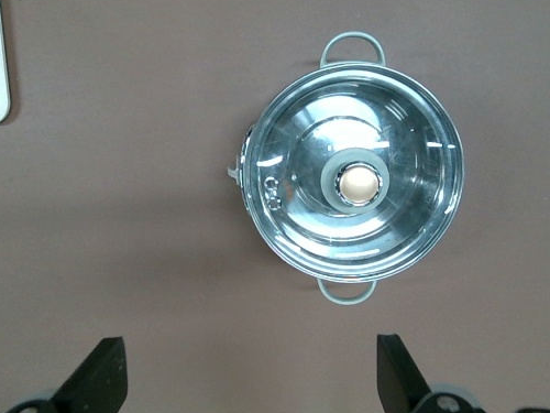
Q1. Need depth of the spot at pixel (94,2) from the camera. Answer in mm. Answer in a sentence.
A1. The estimated depth of the spot at pixel (94,2) from the camera is 565 millimeters.

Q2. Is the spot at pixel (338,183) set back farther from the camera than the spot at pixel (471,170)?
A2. no

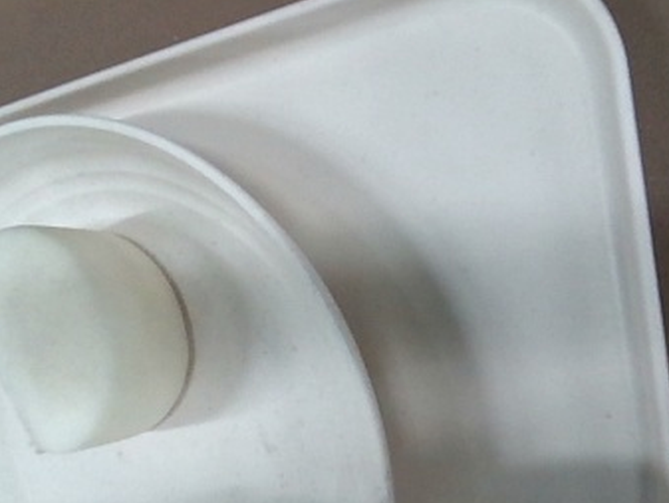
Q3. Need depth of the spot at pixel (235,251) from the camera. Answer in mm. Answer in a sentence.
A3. The estimated depth of the spot at pixel (235,251) from the camera is 216 millimeters.

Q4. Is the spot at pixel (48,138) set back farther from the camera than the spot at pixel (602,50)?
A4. yes

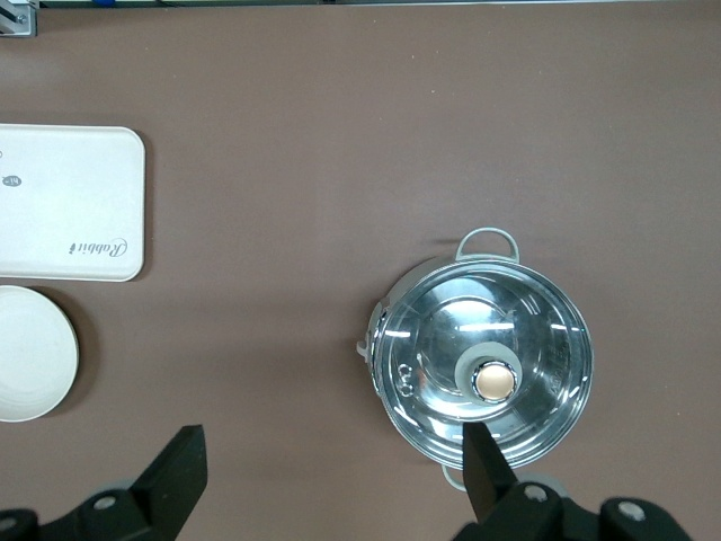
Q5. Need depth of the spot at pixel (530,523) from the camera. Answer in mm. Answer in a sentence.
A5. The estimated depth of the spot at pixel (530,523) from the camera is 93 millimeters.

